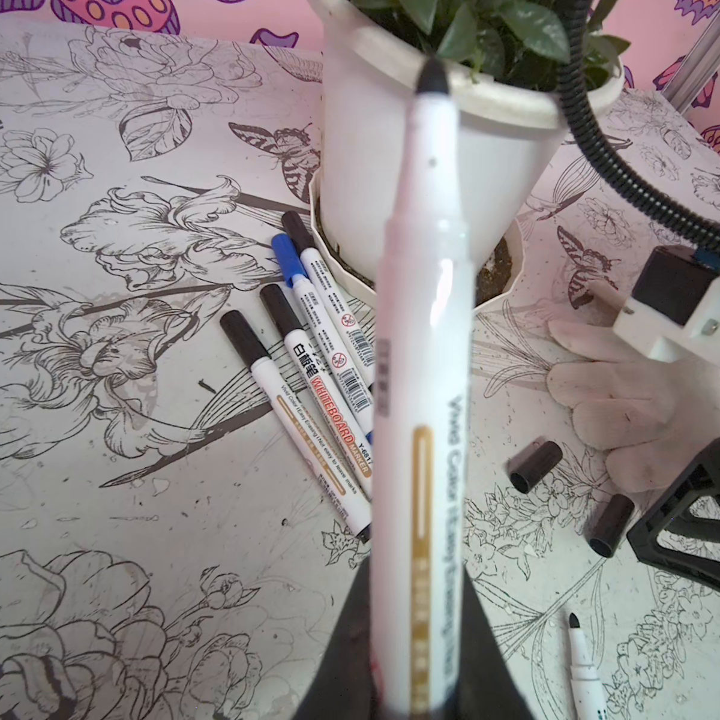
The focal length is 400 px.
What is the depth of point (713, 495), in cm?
16.9
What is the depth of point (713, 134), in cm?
60.8
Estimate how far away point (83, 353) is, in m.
0.208
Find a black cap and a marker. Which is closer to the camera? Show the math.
Black cap: at (608, 533), depth ≈ 22.4 cm
Marker: at (323, 461), depth ≈ 20.0 cm
Comparison: 20.0 < 22.4
Answer: marker
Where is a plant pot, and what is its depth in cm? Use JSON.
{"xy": [512, 136], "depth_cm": 17.8}
